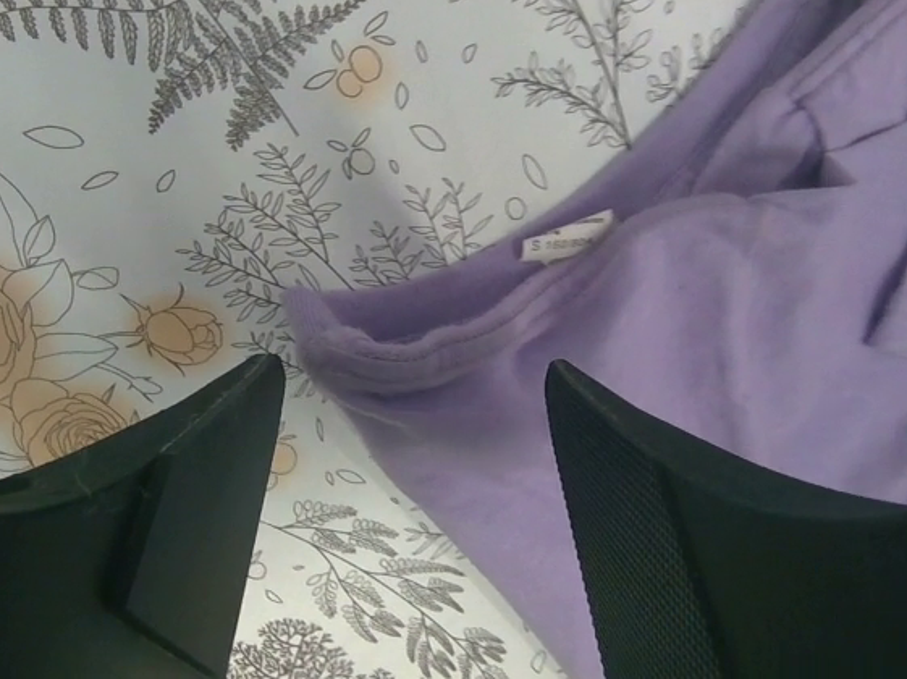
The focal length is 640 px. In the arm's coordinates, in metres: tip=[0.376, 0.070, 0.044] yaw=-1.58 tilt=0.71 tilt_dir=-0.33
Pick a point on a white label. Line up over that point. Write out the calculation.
White label: at (561, 243)
Where the gripper would land: (390, 351)
Gap right in the picture ≈ 0.051 m
Gap up in the picture ≈ 0.026 m
Picture right, in the arm's axes = (cos(yaw), sin(yaw)) = (cos(-1.58), sin(-1.58)) = (-0.009, -1.000)
Picture up, in the arm's axes = (-sin(yaw), cos(yaw)) = (1.000, -0.009)
Move = gap right × picture right + gap up × picture up = 0.051 × (-0.009, -1.000) + 0.026 × (1.000, -0.009) = (0.026, -0.051) m
Target = tip + move = (0.376, 0.070) + (0.026, -0.051) = (0.402, 0.019) m
Length of the move = √(0.026² + (-0.051)²) = 0.057 m
Lined up before the move (within 0.02 m)? 0.057 ≥ 0.02, so no
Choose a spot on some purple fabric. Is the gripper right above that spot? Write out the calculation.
Purple fabric: at (759, 306)
Where the gripper would land: (390, 351)
Gap right in the picture ≈ 0.109 m
Gap up in the picture ≈ 0.008 m
Picture right, in the arm's axes = (cos(yaw), sin(yaw)) = (cos(-1.58), sin(-1.58)) = (-0.009, -1.000)
Picture up, in the arm's axes = (-sin(yaw), cos(yaw)) = (1.000, -0.009)
Move = gap right × picture right + gap up × picture up = 0.109 × (-0.009, -1.000) + 0.008 × (1.000, -0.009) = (0.007, -0.109) m
Target = tip + move = (0.376, 0.070) + (0.007, -0.109) = (0.383, -0.039) m
Length of the move = √(0.007² + (-0.109)²) = 0.109 m
Lined up (within 0.02 m)? 0.109 ≥ 0.02, so no
